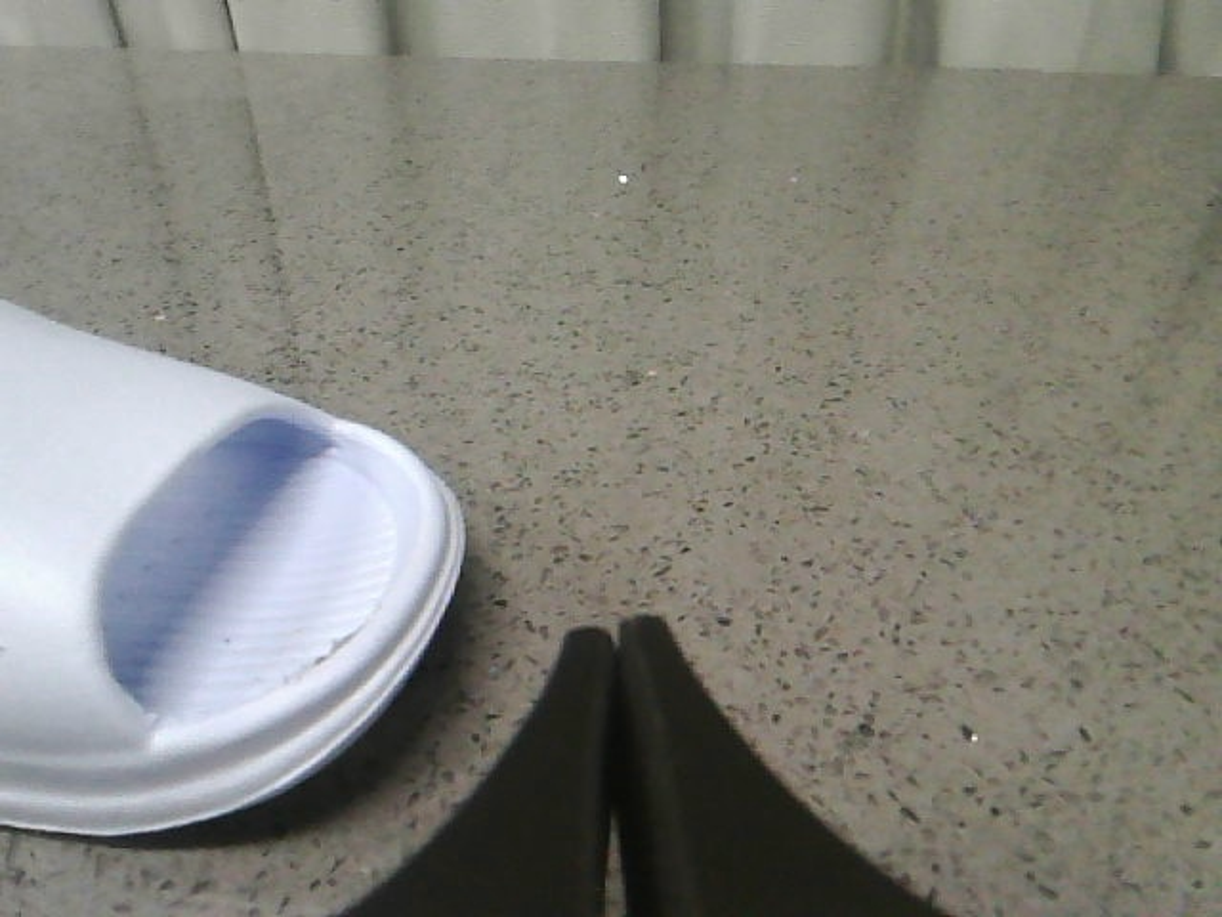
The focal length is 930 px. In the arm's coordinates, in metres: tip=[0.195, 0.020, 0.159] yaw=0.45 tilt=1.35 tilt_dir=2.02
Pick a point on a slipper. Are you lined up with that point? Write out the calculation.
Slipper: at (189, 610)
Going straight down, the gripper lands at: (628, 906)
Error right in the image ≈ -0.074 m
Error up in the image ≈ 0.039 m
Image right, in the arm's axes = (cos(yaw), sin(yaw)) = (cos(0.45), sin(0.45)) = (0.900, 0.435)
Image up, in the arm's axes = (-sin(yaw), cos(yaw)) = (-0.435, 0.900)
Move = error right × image right + error up × image up = -0.074 × (0.900, 0.435) + 0.039 × (-0.435, 0.900) = (-0.084, 0.003) m
Goal = tip + move = (0.195, 0.020) + (-0.084, 0.003) = (0.111, 0.023) m
Length of the move = √((-0.084)² + 0.003²) = 0.084 m
Lined up (within 0.02 m)? 0.084 ≥ 0.02, so no
